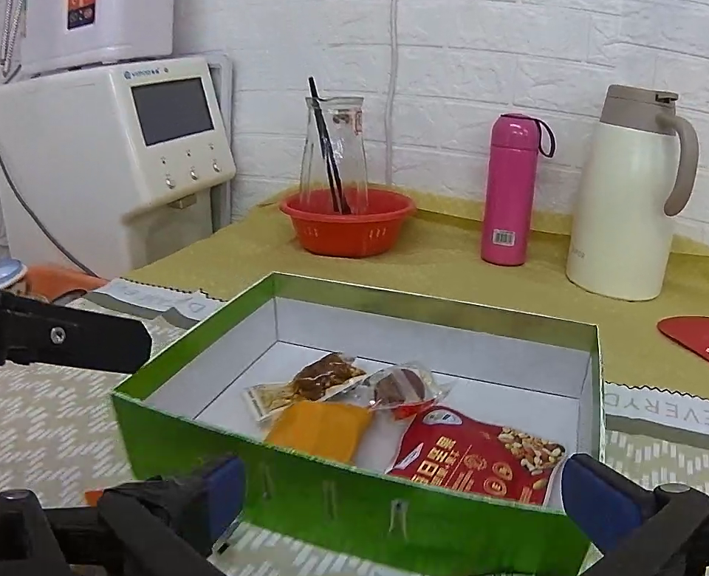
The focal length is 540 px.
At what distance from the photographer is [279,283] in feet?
1.56

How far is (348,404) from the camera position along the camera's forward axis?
1.200 feet

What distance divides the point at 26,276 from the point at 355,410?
27.12 inches

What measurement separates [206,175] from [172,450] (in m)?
0.63

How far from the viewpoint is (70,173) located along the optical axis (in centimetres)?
78.9

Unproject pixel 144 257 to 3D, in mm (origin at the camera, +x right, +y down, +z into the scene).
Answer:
(-334, -51, 832)

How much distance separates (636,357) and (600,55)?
1.352 feet

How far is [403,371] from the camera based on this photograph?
1.301ft

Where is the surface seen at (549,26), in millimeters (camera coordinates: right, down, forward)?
(251, -355, 647)

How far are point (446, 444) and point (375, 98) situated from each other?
597mm

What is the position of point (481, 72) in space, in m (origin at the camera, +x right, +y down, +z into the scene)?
(0.169, -0.301, 0.710)

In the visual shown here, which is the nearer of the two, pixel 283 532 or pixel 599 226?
pixel 283 532

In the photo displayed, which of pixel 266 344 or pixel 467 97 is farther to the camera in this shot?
pixel 467 97

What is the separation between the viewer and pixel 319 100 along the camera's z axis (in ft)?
2.18

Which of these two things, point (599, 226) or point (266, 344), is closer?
point (266, 344)

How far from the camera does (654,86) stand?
61.1 centimetres

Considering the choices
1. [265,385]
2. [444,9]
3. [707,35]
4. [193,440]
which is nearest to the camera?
[193,440]

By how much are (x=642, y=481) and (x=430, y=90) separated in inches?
23.83

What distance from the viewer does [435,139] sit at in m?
0.77

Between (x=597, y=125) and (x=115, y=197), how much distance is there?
2.195ft

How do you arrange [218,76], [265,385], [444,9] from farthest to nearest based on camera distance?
[218,76], [444,9], [265,385]

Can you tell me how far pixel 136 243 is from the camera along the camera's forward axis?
2.640 feet

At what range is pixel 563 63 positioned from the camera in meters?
0.66
